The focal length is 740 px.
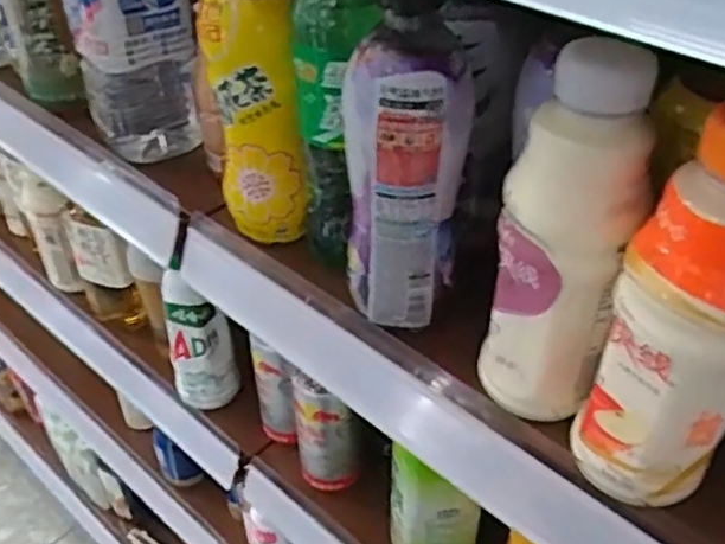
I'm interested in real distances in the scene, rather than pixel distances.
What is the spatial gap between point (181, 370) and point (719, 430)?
58.3cm

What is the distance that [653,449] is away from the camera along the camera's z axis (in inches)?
12.93

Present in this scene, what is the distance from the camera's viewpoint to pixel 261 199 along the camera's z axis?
508 millimetres

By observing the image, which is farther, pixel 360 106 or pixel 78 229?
pixel 78 229

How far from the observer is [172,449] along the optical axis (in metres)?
1.097

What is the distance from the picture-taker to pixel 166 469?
111.7cm

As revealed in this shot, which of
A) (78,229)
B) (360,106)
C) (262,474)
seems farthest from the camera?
(78,229)

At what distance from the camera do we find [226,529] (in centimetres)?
112.9

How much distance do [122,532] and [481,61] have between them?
1400 millimetres

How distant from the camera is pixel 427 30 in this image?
0.351 meters

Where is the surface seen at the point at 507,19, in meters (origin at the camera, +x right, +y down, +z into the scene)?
(0.079, -0.137, 0.408)

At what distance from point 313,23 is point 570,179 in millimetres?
173

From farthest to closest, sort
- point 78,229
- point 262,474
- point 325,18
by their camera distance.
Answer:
point 78,229, point 262,474, point 325,18

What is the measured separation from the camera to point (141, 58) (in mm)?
587

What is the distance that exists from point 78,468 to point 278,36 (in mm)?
1287

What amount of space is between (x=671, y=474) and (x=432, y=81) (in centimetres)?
21.6

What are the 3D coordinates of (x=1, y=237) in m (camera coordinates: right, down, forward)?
(-0.557, -0.052, 1.171)

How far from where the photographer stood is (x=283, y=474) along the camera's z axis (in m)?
0.787

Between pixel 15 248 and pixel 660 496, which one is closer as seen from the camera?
pixel 660 496

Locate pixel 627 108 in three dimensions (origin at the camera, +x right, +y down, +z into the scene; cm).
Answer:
(10.9, -6.7, 30.5)

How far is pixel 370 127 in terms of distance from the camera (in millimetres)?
367

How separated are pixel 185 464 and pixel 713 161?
978 millimetres
